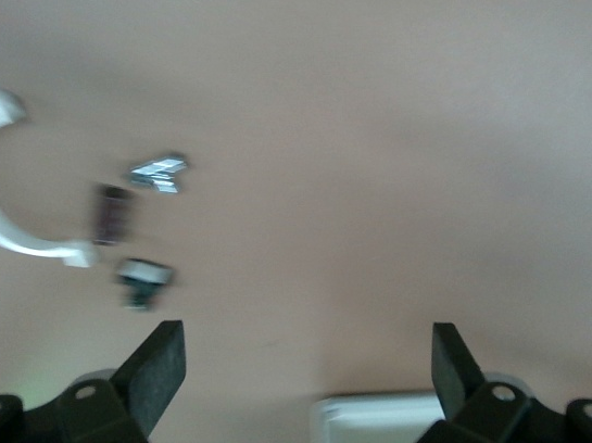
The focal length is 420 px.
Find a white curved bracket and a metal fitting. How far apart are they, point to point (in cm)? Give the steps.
White curved bracket: at (21, 241), depth ≈ 46.8 cm
Metal fitting: at (158, 173), depth ≈ 44.2 cm
Gap in the image plane ≈ 18.2 cm
Depth gap = 46.8 − 44.2 = 2.6 cm
Straight-line distance = √(gap in the image plane² + depth gap²) = √(18.2² + 2.6²) = 18.4 cm
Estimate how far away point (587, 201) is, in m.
0.491
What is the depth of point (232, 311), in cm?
52.2
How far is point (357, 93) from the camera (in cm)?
43.8
